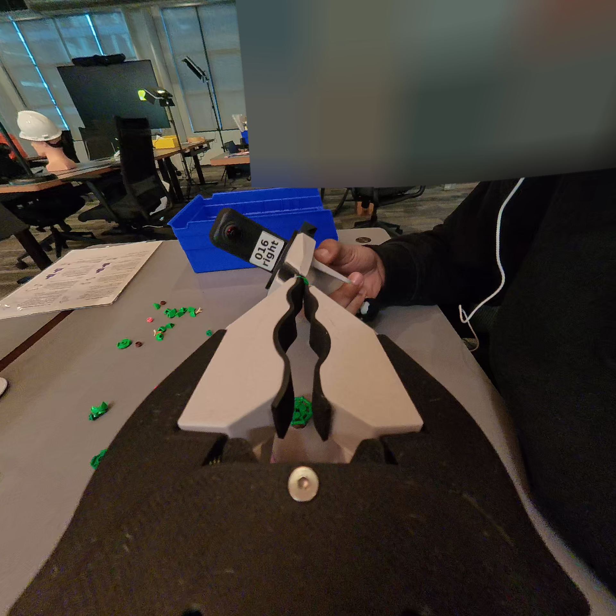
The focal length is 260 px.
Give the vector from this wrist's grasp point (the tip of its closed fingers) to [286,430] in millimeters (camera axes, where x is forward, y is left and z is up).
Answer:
(66, 18, -118)

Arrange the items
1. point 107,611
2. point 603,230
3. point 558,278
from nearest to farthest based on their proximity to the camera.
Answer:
point 107,611, point 603,230, point 558,278

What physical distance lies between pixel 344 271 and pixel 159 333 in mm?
270

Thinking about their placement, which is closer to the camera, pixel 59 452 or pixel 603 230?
pixel 603 230

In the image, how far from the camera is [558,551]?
0.543 ft

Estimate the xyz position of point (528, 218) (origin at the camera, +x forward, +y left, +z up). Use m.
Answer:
(0.269, -0.229, 0.092)

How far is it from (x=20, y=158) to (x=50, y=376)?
2.216 m

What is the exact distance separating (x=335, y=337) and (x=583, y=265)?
229 millimetres

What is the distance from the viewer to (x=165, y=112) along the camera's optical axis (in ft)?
15.153

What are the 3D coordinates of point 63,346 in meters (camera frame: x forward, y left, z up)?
(0.356, 0.338, -0.052)

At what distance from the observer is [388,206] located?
9.741 ft

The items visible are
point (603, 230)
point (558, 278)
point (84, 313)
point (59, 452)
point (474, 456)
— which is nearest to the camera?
point (474, 456)

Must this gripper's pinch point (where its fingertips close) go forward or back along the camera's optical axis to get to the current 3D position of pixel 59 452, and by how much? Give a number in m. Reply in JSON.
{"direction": "forward", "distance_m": 0.084}

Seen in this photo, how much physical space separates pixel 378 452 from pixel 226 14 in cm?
756.5

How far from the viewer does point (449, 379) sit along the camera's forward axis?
0.906 ft

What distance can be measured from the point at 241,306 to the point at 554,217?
37.5 centimetres

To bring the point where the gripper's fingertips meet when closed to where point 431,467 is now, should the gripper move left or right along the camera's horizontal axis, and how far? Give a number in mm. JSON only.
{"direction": "right", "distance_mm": 27}

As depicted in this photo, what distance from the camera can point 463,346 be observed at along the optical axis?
0.312 metres

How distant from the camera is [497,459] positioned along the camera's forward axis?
0.058 metres

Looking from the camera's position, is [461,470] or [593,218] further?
[593,218]

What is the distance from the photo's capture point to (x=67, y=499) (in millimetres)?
206

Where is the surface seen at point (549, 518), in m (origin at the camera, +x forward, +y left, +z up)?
(0.177, -0.165, -0.144)

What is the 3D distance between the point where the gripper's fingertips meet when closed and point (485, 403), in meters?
0.226

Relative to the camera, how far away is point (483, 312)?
0.361 meters

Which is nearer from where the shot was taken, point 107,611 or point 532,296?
point 107,611

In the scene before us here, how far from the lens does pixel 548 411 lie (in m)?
0.199

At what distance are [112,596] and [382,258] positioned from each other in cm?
34.0
